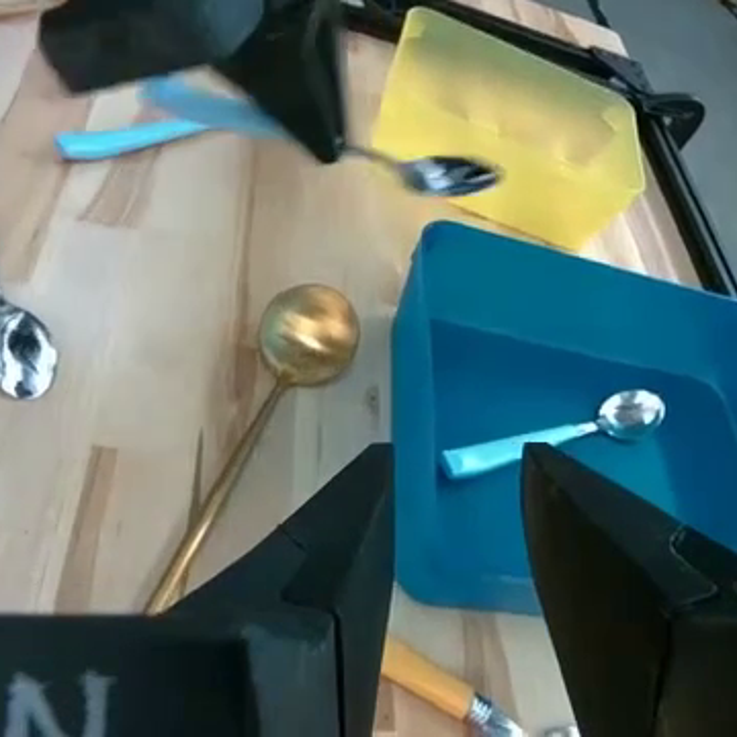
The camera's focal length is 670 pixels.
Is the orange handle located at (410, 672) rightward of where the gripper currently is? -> nope
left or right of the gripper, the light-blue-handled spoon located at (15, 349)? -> left
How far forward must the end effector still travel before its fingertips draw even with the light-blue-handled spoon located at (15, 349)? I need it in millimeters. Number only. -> 176
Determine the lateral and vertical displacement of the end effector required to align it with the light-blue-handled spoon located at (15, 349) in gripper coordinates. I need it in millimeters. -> 183 to the left, 42 down
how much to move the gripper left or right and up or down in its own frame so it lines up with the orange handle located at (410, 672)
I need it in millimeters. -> 11 to the left, 156 down
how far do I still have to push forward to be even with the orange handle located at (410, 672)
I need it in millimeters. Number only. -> 110
